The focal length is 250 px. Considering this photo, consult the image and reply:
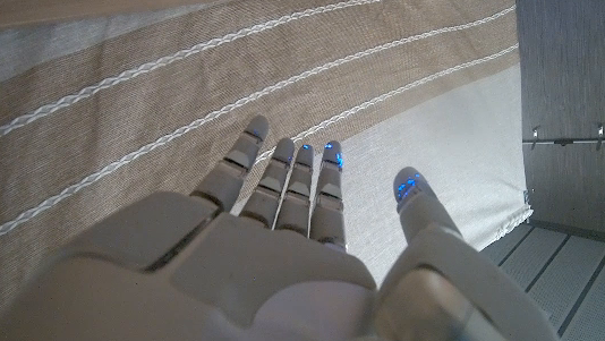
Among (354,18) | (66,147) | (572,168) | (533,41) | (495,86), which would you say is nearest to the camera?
(66,147)

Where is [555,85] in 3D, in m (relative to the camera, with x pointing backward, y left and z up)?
(-1.288, -1.367, 0.423)

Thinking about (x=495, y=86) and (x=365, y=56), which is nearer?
(x=365, y=56)

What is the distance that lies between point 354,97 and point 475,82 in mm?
448

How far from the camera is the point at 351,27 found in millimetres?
569

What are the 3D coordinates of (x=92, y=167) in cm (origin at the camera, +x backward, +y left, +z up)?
(-41.1, 32.7, 0.5)

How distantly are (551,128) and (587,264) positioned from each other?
767mm

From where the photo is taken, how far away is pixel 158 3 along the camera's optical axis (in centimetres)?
40.5

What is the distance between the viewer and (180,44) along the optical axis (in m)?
0.444

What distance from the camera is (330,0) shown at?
0.544m

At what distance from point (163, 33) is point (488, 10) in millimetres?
900

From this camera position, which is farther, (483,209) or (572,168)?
(572,168)

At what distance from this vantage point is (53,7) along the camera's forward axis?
34.0cm

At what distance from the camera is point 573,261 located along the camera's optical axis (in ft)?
4.700

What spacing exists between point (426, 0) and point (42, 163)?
85.9 centimetres

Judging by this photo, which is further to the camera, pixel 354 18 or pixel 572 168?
pixel 572 168

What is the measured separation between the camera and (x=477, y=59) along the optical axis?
0.741 m

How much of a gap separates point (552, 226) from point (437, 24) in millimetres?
1855

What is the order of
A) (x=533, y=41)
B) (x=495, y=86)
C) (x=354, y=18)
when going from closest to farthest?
(x=354, y=18), (x=495, y=86), (x=533, y=41)

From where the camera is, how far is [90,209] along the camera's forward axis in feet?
1.362

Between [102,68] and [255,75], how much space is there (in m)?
0.237

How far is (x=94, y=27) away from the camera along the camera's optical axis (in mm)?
398

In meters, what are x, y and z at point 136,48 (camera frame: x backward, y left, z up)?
(-0.420, 0.266, 0.182)
